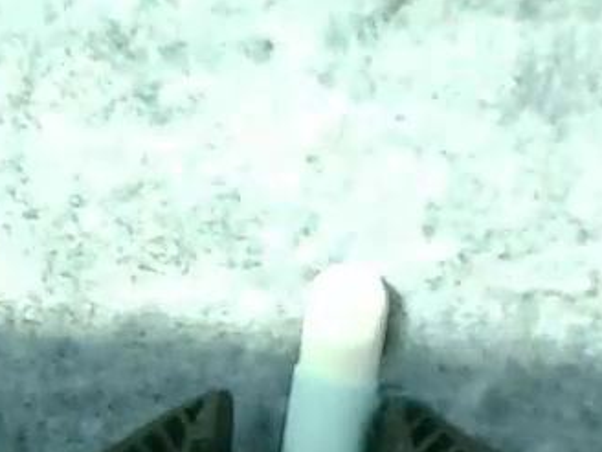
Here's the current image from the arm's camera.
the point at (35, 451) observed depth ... 13.9 centimetres
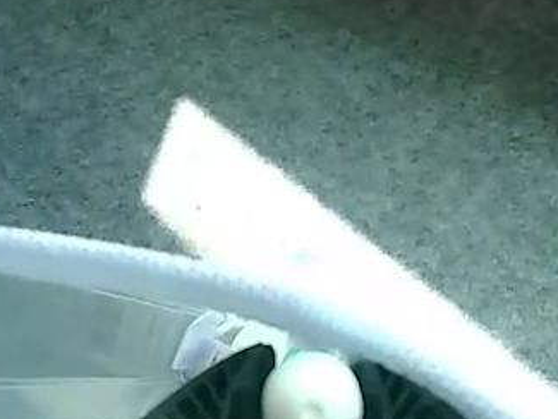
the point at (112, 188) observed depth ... 37.1 centimetres
